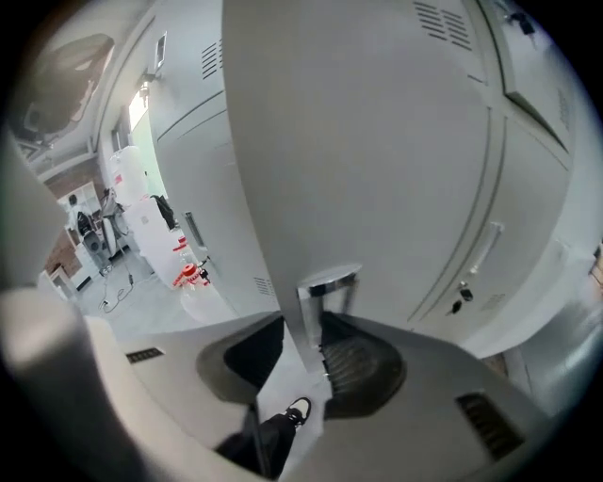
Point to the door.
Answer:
(358, 142)

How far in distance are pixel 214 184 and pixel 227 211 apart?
0.169ft

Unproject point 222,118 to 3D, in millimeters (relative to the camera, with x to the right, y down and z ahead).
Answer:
(-111, -172, 146)

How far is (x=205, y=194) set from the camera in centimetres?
22.8

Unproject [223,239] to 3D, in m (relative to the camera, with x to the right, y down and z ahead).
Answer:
(-0.167, -0.003, 0.281)

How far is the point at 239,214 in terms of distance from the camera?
23.2cm

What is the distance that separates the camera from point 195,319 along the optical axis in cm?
52.9

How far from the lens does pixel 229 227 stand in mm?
256

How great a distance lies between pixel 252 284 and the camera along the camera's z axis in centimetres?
34.2

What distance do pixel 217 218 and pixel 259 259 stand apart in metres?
0.117

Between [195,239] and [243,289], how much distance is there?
18.7 centimetres

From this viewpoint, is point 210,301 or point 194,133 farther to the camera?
point 210,301

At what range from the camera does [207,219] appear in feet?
0.863

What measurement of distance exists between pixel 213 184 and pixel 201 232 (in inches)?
5.46

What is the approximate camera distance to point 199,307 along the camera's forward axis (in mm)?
567

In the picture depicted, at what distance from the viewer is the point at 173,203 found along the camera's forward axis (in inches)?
10.62
